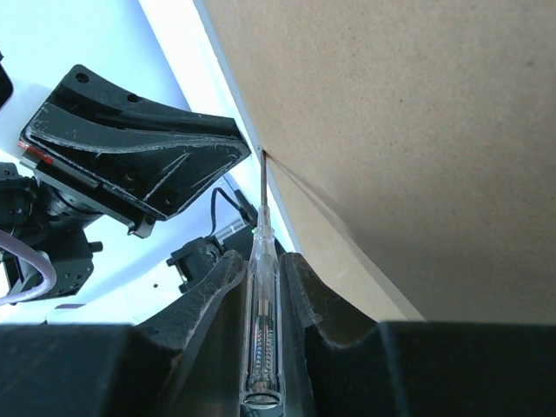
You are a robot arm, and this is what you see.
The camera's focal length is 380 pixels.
Range to the spot at pixel x=82, y=234, in mm? A rough figure will do. Number only.
=> 330
Taking depth into account, what's the distance between the spot at pixel x=63, y=225 and the spot at pixel x=82, y=234, in mm? A rough figure will do. Number only.
=> 29
Looking at this photo, is the spot at pixel x=63, y=225 farther from the camera than the spot at pixel x=200, y=266?
=> no
From the camera's viewpoint, is the spot at pixel x=519, y=230 closer in than the spot at pixel x=410, y=303?
=> yes
The spot at pixel x=426, y=31 — depth, in mm? A rough figure will do. Number only.
=> 65
Looking at this photo, what's the depth of the spot at pixel x=420, y=74, in mm? A rough figure will do. Number only.
=> 71
Not the pixel distance, the real one: how far is the spot at pixel x=200, y=266 from the spot at pixel x=519, y=230, in mm? A rough figure will do. Number only.
=> 526
